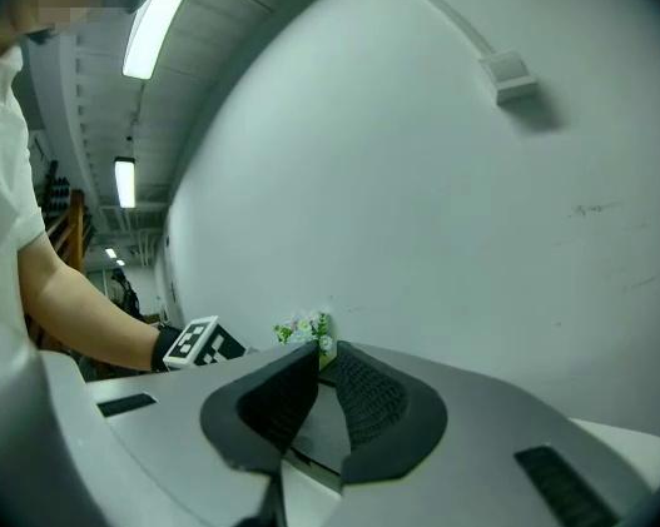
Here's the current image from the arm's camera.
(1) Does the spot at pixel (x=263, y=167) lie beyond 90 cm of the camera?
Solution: No
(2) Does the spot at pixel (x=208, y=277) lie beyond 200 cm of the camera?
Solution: No
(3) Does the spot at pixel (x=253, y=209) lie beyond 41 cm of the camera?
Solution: Yes
